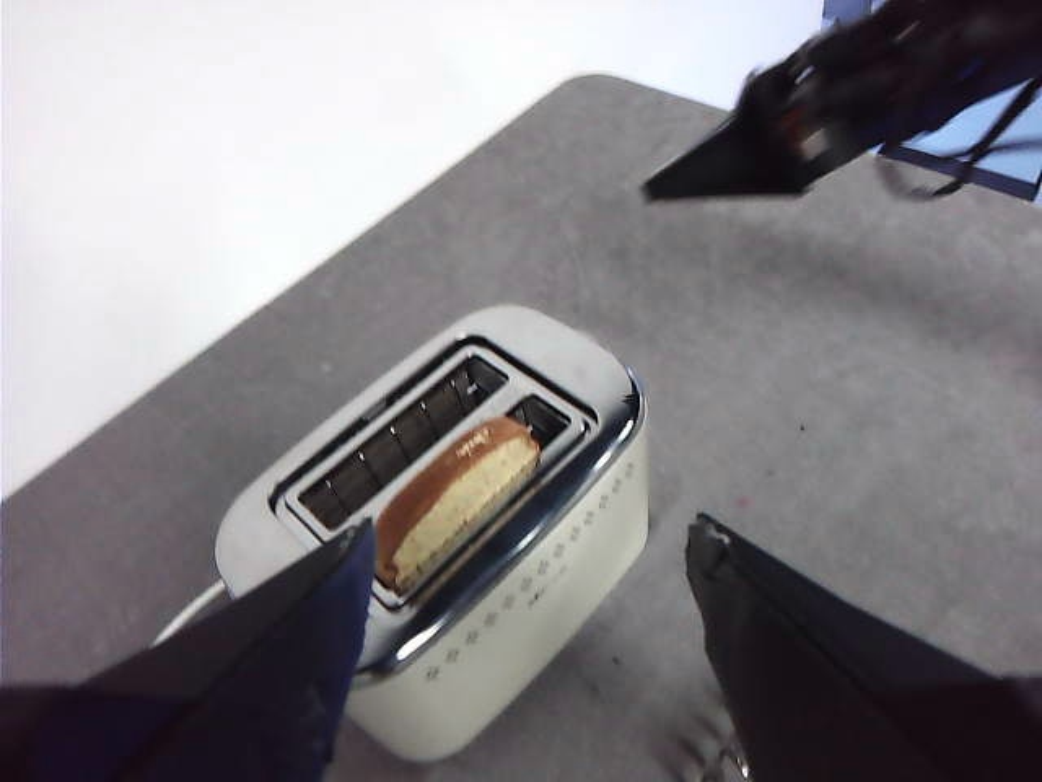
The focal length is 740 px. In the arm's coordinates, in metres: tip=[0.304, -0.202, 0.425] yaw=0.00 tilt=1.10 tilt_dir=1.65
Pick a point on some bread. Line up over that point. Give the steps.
Bread: pixel (456, 497)
Going straight down, the gripper lands: below the image
Gap right in the image ≈ -0.071 m
Gap up in the image ≈ 0.143 m
Image right, in the arm's axes = (cos(yaw), sin(yaw)) = (cos(0.00), sin(0.00)) = (1.000, 0.000)
Image up, in the arm's axes = (-sin(yaw), cos(yaw)) = (0.000, 1.000)
Move = gap right × image right + gap up × image up = -0.071 × (1.000, 0.000) + 0.143 × (0.000, 1.000) = (-0.071, 0.143) m
Target = tip + move = (0.304, -0.202) + (-0.071, 0.143) = (0.233, -0.059) m
Length of the move = √((-0.071)² + 0.143²) = 0.160 m
Lined up before the move (within 0.02 m)? 0.160 ≥ 0.02, so no
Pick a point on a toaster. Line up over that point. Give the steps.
Toaster: pixel (487, 619)
Going straight down, the gripper lands: below the image
Gap right in the image ≈ -0.067 m
Gap up in the image ≈ 0.109 m
Image right, in the arm's axes = (cos(yaw), sin(yaw)) = (cos(0.00), sin(0.00)) = (1.000, 0.000)
Image up, in the arm's axes = (-sin(yaw), cos(yaw)) = (0.000, 1.000)
Move = gap right × image right + gap up × image up = -0.067 × (1.000, 0.000) + 0.109 × (0.000, 1.000) = (-0.067, 0.109) m
Target = tip + move = (0.304, -0.202) + (-0.067, 0.109) = (0.237, -0.093) m
Length of the move = √((-0.067)² + 0.109²) = 0.128 m
Lined up before the move (within 0.02 m)? 0.128 ≥ 0.02, so no
